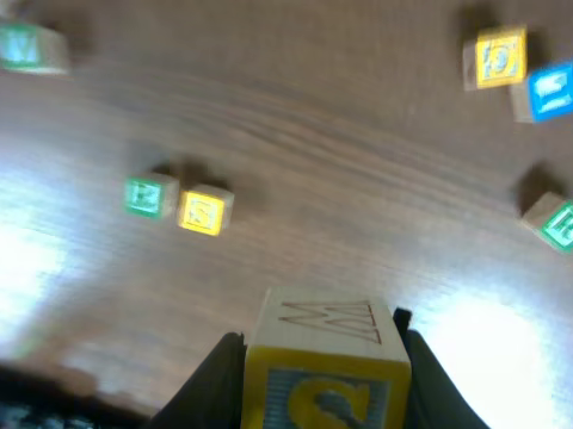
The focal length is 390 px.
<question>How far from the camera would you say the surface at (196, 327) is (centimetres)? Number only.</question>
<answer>37.5</answer>
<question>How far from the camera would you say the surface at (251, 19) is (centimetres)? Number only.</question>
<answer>29.1</answer>
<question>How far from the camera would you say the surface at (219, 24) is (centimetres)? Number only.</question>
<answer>29.4</answer>
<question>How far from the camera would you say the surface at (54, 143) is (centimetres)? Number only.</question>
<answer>33.9</answer>
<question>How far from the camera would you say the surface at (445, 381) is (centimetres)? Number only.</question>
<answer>6.5</answer>
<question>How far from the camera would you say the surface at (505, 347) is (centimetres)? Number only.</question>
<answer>33.9</answer>
